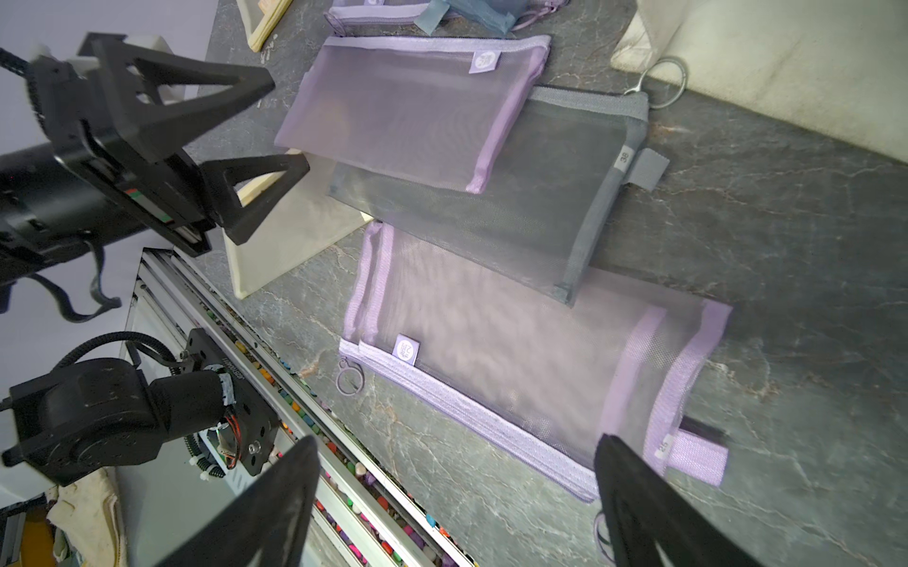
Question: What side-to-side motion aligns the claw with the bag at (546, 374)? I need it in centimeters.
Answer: right: 5.8 cm

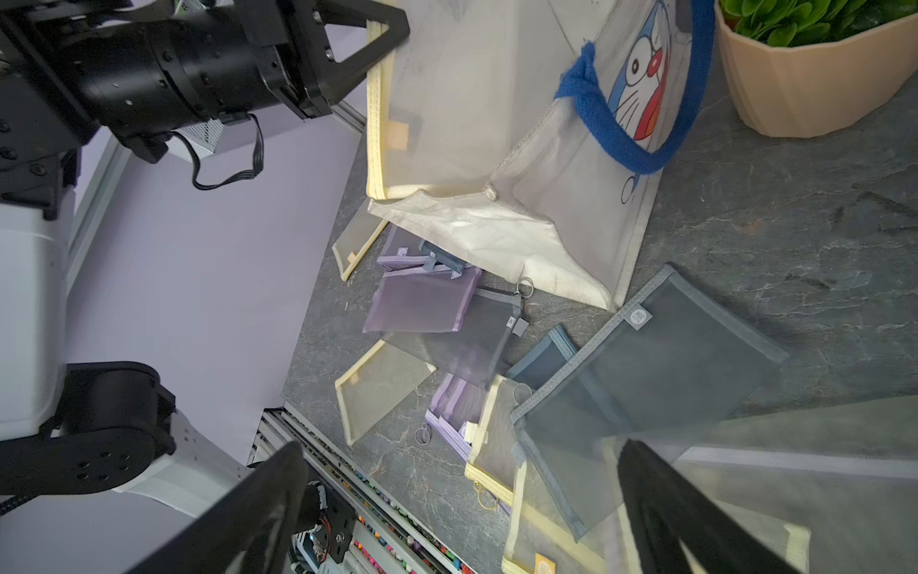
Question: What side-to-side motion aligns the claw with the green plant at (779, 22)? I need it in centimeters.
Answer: right: 21.9 cm

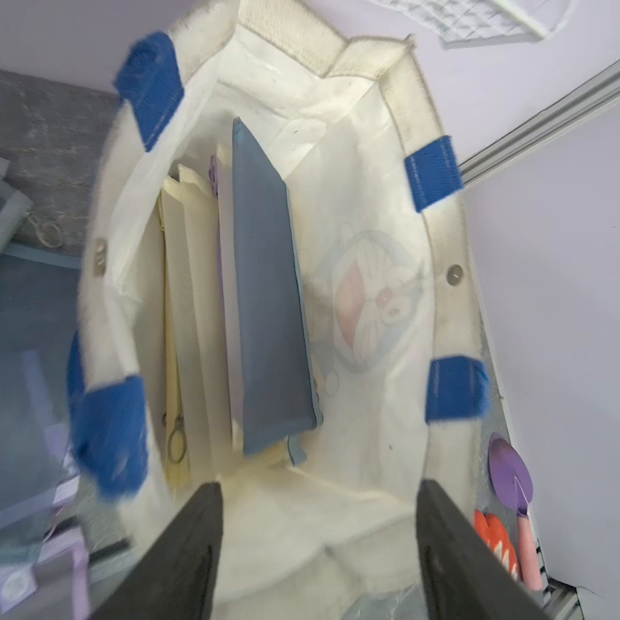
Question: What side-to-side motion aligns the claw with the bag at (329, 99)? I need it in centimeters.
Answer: right: 1.3 cm

